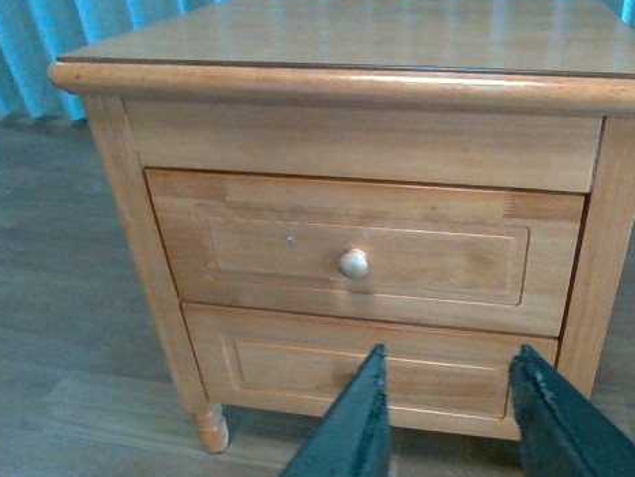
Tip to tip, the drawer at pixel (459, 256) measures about 37 cm.
